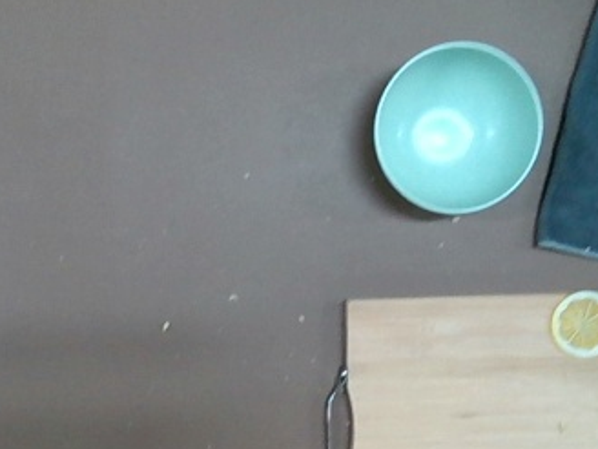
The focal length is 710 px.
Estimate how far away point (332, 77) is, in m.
0.609
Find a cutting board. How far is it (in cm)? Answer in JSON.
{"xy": [485, 431], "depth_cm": 62.9}
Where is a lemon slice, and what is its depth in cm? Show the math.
Pixel: (587, 322)
Edge pixels: (585, 291), (585, 356)
Span in the image = 356 - 291 = 65 px
True span ≈ 5.8 cm
Distance from the camera = focal length * true span / span in the image = 710 * 5.8 / 65 = 63.4 cm
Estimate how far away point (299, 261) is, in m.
0.630
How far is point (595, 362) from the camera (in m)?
0.619
